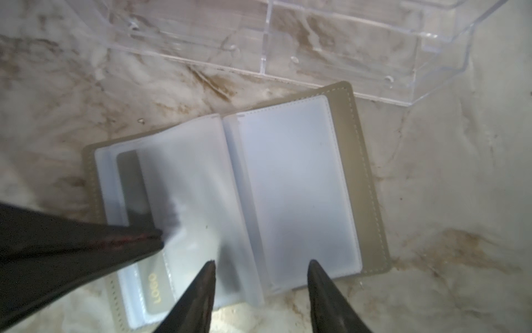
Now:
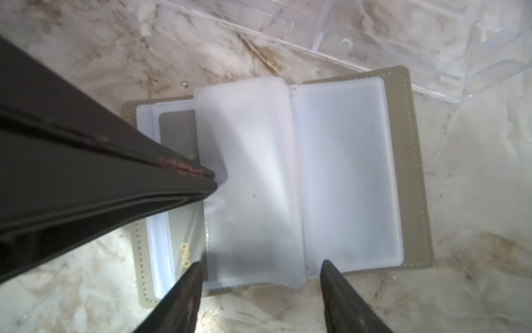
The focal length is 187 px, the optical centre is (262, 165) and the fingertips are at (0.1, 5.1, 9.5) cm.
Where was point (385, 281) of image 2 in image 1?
[353, 288]
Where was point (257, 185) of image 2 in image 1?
[208, 218]
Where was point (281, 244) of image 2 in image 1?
[240, 267]
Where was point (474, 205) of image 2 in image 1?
[435, 204]
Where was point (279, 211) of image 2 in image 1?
[233, 238]
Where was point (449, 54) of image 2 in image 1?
[398, 58]
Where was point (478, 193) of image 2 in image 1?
[438, 191]
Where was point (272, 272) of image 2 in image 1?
[238, 292]
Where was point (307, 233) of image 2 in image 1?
[264, 255]
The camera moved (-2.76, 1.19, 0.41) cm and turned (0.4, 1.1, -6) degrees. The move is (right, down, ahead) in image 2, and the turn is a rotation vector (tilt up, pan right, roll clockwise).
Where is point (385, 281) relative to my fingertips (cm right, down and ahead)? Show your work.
In image 1: (353, 288)
Lens distortion: small
Corrected for the turn = (353, 288) rotated by (-0.4, -1.1, 6) degrees = (336, 297)
Shift in x = 336 - 385 = -49 px
Pixels from centre = 336 - 262 = 74 px
Depth = (focal length × move right - pixels from centre × move ahead) / shift = (187 × (-2.76) - 74 × 0.41) / (-49) = (-516.12 - 30.34) / (-49) = -546.46 / (-49) = 11.2 cm
Right of the camera ≈ 7.5 cm
Down from the camera ≈ 6.6 cm
From the fingertips = (right, down, depth) - fingertips = (7.5, 6.6, 11.2) - (0.1, 5.1, 9.5) = (7.4, 1.5, 1.7) cm
Is that point where the fingertips would close? no
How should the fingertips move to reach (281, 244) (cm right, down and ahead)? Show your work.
In image 1: (240, 267)
Lens distortion: small
Corrected for the turn = (240, 267) rotated by (-0.4, -1.1, 6) degrees = (226, 266)
Shift in x = 226 - 281 = -55 px
Pixels from centre = 226 - 262 = -36 px
Depth = (focal length × move right - pixels from centre × move ahead) / shift = (187 × (-2.76) - (-36) × 0.41) / (-55) = (-516.12 - (-14.76)) / (-55) = -501.36 / (-55) = 9.1 cm
Right of the camera ≈ 1.0 cm
Down from the camera ≈ 3.6 cm
From the fingertips = (right, down, depth) - fingertips = (1.0, 3.6, 9.1) - (0.1, 5.1, 9.5) = (0.9, -1.5, -0.4) cm
Is that point where the fingertips would close? maybe
